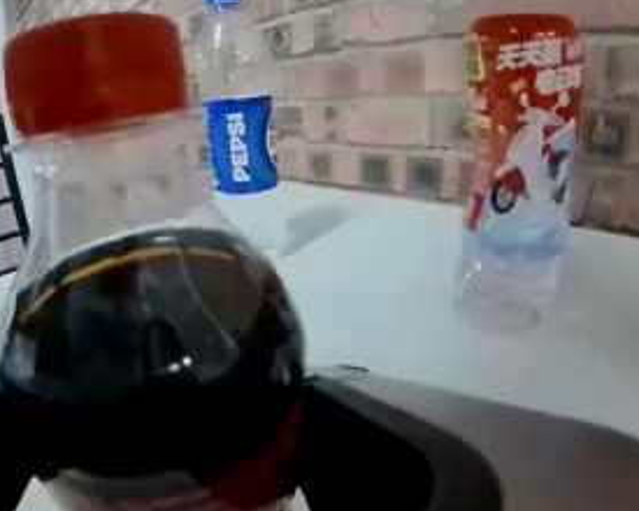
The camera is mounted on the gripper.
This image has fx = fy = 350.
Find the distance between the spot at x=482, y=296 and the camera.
24.9 centimetres
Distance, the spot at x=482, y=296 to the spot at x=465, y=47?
26.9 centimetres
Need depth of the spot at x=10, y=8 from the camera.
95.9 centimetres
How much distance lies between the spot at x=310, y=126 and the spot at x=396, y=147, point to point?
12.7 centimetres
